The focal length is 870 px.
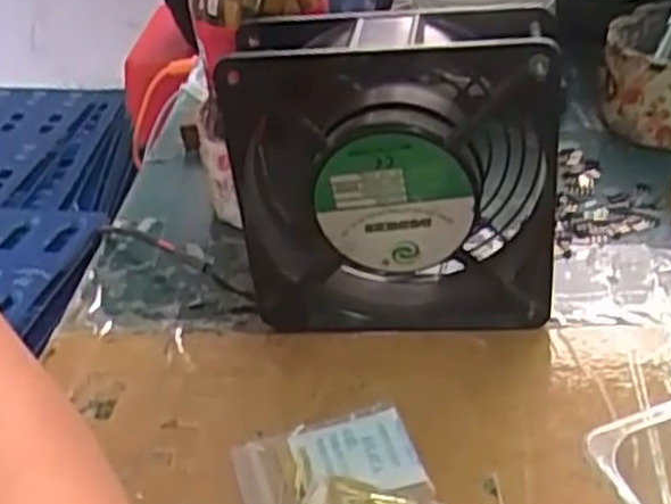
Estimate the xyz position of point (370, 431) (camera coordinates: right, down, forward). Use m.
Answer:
(0.012, 0.065, 0.311)

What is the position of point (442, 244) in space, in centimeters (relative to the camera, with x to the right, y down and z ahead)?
(4.1, -0.3, 33.2)

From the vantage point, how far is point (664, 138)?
440 mm

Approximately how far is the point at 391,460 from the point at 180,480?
0.08m

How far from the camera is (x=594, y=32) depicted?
1.649 feet

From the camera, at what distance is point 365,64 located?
0.30 metres

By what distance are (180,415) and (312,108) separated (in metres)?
0.13

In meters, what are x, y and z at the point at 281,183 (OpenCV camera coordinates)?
(-0.022, -0.028, 0.364)

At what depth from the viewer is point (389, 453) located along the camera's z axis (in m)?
0.30

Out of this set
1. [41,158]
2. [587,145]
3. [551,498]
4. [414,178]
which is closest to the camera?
[551,498]

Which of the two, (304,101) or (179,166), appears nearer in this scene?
(304,101)

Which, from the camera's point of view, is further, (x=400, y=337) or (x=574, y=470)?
(x=400, y=337)

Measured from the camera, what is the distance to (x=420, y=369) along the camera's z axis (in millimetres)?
347

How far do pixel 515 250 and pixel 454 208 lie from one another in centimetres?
4.5

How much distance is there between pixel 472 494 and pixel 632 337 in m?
0.10

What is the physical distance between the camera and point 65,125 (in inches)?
32.65

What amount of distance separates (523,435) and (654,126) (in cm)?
20.8

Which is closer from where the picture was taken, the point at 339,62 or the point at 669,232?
the point at 339,62

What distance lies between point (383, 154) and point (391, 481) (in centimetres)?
11.6

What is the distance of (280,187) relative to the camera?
366 millimetres

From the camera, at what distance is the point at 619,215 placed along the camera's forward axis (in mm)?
404

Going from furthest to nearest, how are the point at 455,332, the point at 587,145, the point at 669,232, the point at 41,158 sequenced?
the point at 41,158 → the point at 587,145 → the point at 669,232 → the point at 455,332

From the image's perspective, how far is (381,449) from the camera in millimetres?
305
